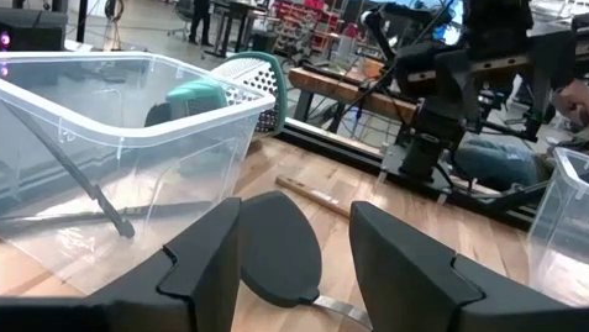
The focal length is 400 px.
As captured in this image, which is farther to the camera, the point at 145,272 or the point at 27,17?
the point at 27,17

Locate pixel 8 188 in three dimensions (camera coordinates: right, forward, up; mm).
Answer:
(-232, 304, -18)

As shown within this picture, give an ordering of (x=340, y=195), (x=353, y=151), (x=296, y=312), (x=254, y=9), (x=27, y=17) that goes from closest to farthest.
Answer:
(x=296, y=312)
(x=340, y=195)
(x=353, y=151)
(x=27, y=17)
(x=254, y=9)

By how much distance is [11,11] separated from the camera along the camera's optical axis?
8.609 feet

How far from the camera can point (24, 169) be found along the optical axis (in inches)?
11.37

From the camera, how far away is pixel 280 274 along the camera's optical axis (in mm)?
371

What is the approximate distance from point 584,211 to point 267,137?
52.6 centimetres

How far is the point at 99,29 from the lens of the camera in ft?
11.278

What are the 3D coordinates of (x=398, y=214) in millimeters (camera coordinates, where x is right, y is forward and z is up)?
(160, 639, -75)

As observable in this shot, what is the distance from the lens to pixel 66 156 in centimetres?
26.5

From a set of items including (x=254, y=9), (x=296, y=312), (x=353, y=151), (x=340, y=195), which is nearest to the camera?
(x=296, y=312)

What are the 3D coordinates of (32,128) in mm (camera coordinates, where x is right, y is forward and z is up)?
(-182, 263, 26)

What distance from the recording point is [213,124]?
327mm

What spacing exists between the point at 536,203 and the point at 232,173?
0.563 metres

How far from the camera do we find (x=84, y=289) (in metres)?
0.315

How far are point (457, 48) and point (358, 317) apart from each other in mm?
289

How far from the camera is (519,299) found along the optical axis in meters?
0.062

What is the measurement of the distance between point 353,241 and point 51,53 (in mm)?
377

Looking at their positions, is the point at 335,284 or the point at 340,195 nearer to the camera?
the point at 335,284

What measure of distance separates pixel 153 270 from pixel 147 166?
233mm

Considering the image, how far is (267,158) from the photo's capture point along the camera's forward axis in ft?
2.330

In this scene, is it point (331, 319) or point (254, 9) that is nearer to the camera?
point (331, 319)

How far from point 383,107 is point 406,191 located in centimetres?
108.3
